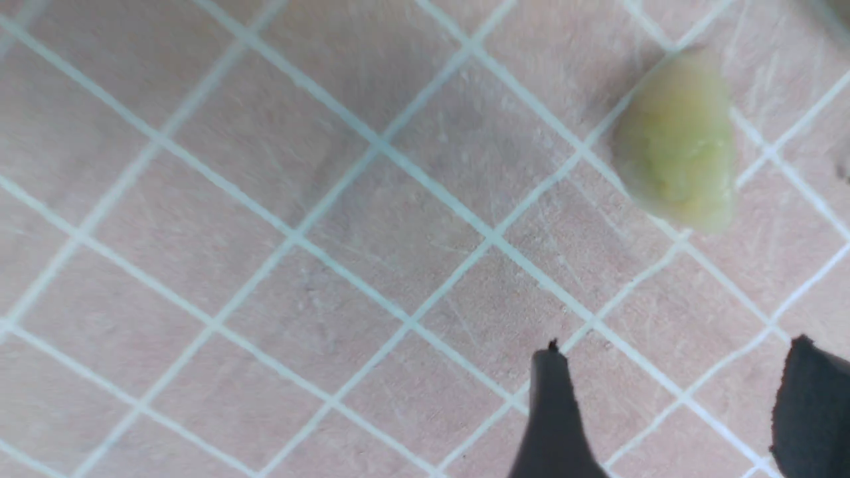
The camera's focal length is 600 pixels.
Report the longest visible dimension of the dumpling at (677,143). I need it in millimeters. No need to be exact.

52

Estimate the camera's range to the dumpling at (677,143). I need it in millimeters. No need to be exact.

171

